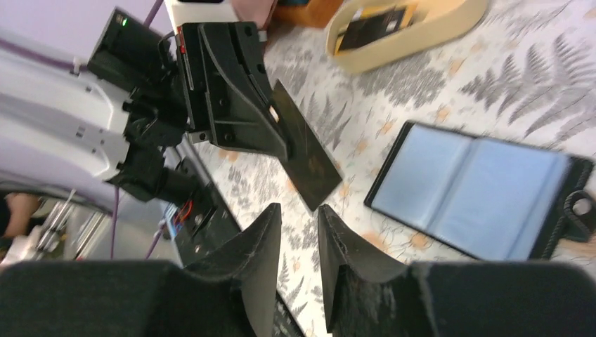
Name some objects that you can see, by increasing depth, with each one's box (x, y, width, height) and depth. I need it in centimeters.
1. black rectangular object: [364, 121, 232, 138], 21.1 cm
2. beige tray: [325, 0, 164, 74], 30.9 cm

